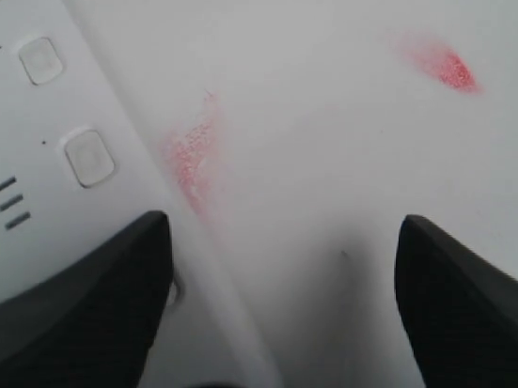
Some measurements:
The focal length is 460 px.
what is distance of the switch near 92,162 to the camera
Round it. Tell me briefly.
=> Maybe 13 cm.
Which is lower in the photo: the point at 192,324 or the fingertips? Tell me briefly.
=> In the photo, the point at 192,324 appears lower than the fingertips.
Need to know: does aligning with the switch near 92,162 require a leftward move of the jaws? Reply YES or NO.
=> YES
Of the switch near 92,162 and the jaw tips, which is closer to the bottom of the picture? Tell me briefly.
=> The jaw tips are closer to the bottom edge than the switch near 92,162.
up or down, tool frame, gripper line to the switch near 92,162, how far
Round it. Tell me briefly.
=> Estimate: 2 cm up.
